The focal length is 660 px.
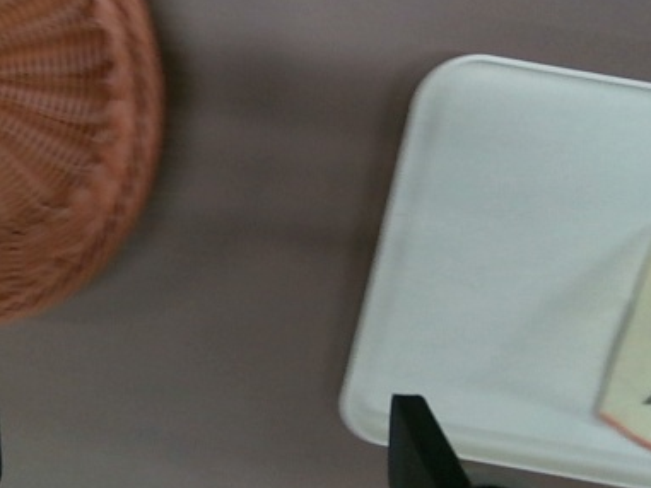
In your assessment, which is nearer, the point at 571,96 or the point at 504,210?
the point at 571,96

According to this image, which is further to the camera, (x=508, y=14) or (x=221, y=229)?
(x=221, y=229)

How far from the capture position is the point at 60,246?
1.228 ft

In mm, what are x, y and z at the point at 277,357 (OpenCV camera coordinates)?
(-33, 76, 454)

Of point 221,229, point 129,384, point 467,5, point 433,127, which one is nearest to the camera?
point 467,5

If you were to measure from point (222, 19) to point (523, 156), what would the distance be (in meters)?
0.190

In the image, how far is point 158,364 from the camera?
1.494 feet

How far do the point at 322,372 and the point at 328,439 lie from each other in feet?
0.184

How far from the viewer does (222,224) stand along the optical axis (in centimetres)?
41.2

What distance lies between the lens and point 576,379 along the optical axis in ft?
1.516

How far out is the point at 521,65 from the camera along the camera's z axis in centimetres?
37.2

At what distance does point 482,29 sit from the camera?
36.7 cm

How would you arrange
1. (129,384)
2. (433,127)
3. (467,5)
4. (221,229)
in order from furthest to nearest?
(129,384), (221,229), (433,127), (467,5)

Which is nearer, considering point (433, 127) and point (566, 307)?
point (433, 127)

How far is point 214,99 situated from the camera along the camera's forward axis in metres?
0.378

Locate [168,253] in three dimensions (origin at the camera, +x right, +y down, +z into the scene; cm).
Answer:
(-10.1, 0.6, 41.9)

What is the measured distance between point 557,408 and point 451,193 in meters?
0.173

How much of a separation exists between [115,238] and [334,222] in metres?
0.134

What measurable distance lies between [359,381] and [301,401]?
4.4 cm

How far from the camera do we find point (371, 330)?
0.444 meters

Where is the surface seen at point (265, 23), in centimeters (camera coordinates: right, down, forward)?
(-3.3, -12.4, 36.1)

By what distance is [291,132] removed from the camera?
0.388 metres

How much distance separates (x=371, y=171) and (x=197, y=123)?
108 millimetres
